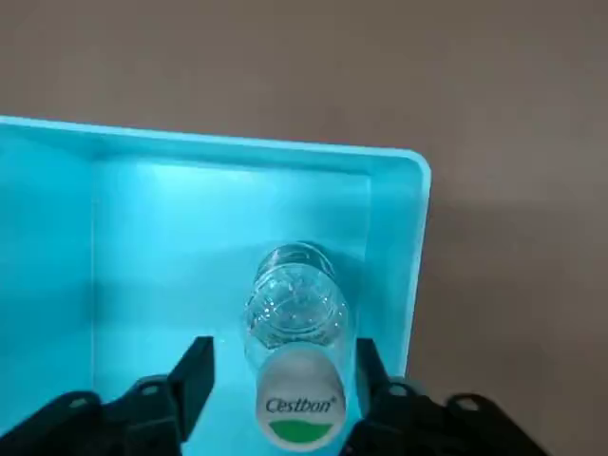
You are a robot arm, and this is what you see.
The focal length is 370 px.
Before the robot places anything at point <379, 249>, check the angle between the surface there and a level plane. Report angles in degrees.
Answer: 86
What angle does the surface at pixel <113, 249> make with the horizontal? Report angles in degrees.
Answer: 1
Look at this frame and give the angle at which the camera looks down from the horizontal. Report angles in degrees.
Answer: 83
